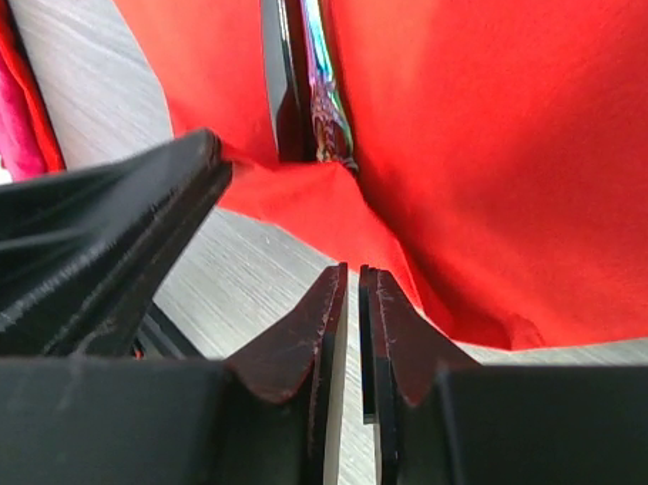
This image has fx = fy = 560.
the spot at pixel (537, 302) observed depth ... 140 millimeters
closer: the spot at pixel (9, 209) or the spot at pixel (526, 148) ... the spot at pixel (526, 148)
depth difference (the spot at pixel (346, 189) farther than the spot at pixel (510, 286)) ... 29 millimeters
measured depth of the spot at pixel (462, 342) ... 164 millimeters
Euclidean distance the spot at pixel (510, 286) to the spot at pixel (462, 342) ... 27 millimeters
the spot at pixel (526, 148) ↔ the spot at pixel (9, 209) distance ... 146 millimeters
